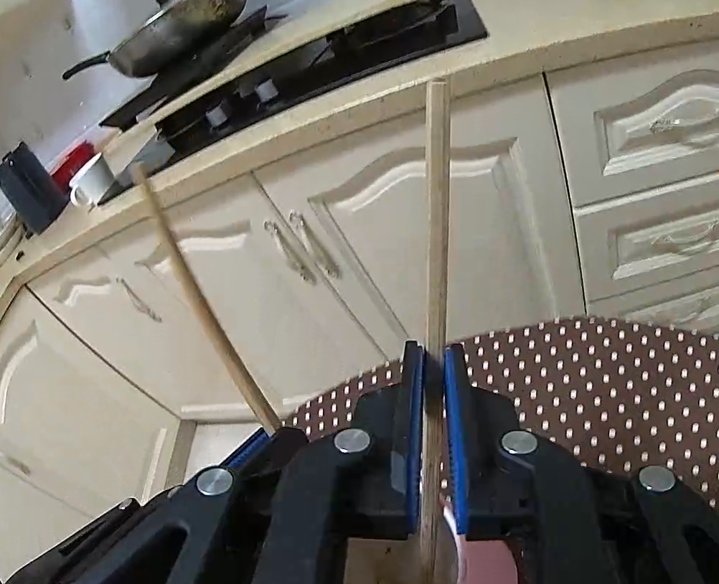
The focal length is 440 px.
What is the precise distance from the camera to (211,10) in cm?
60.9

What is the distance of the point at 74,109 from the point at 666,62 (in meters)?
1.54

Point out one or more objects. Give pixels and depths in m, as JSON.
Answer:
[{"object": "dotted tabletop", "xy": [718, 424], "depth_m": 0.180}]

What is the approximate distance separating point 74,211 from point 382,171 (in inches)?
30.47

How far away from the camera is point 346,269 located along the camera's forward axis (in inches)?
27.27

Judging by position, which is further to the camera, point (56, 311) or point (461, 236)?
point (56, 311)

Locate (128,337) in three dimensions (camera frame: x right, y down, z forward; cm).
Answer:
(-55.1, 11.8, 94.7)

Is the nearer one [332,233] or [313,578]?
[313,578]

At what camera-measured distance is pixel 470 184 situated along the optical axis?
0.54 meters

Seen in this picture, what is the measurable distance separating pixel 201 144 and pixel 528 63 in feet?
1.60

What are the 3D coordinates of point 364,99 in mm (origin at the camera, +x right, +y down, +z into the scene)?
(1, -218, 471)

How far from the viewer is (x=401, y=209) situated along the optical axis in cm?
59.0

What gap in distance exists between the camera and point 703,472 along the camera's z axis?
17.0cm

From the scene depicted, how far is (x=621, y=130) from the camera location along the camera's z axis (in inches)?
17.71

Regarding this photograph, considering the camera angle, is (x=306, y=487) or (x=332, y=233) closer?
(x=306, y=487)

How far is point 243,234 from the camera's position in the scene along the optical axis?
26.06 inches

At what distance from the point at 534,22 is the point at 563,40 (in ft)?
0.29

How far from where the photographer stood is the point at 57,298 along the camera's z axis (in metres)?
0.89
